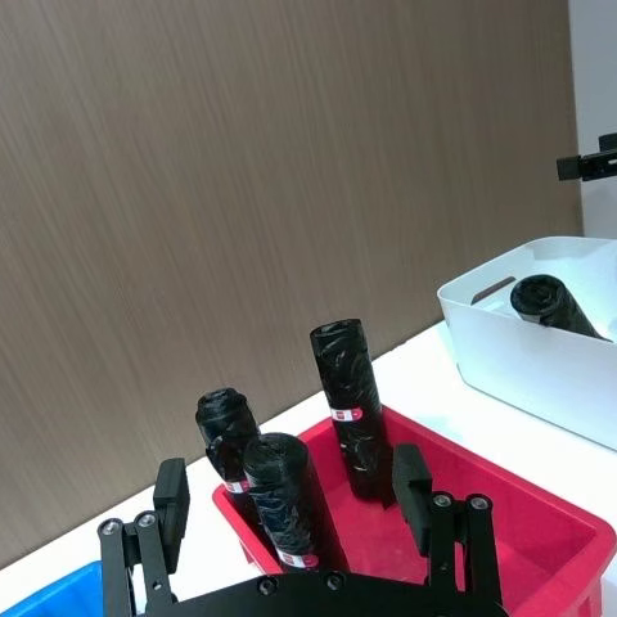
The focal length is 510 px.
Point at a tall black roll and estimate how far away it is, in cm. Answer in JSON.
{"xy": [339, 346], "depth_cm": 42.0}
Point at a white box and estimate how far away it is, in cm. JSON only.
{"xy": [608, 392], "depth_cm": 41.2}
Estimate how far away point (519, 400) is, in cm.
51.9
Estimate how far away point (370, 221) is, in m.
0.659
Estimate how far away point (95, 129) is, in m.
0.491
